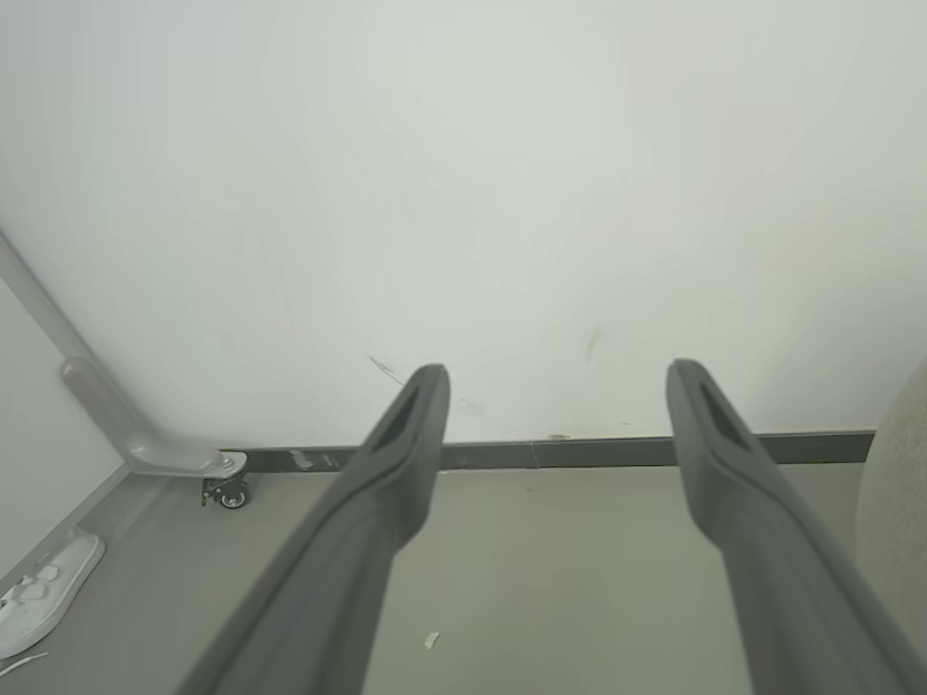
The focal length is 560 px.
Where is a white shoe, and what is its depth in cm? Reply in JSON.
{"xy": [34, 602], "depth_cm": 67.7}
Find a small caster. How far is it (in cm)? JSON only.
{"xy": [229, 494], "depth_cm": 78.2}
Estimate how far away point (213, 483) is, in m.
0.77
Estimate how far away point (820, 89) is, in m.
0.41
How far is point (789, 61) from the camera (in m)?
0.40
